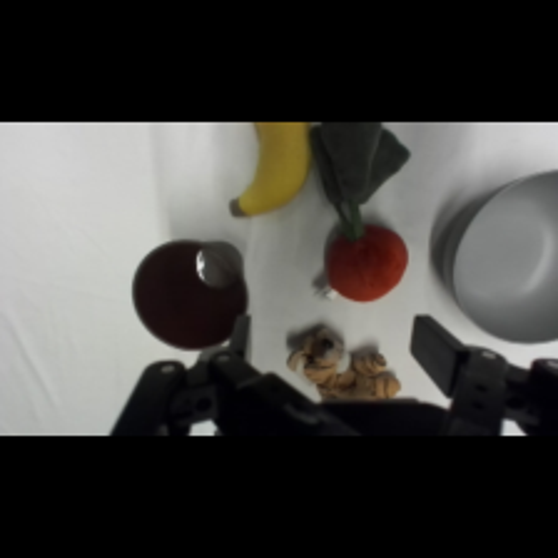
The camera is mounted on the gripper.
[request] Would the red round fruit make it through a 16 centimeters-wide passage?
[reply] yes
[request] From the camera's point of view, which is nearer: the brown stuffed toy or the red round fruit? Use a full sentence.
[reply] Looking at the brown stuffed toy and the red round fruit, what sits nearer the lens is the red round fruit.
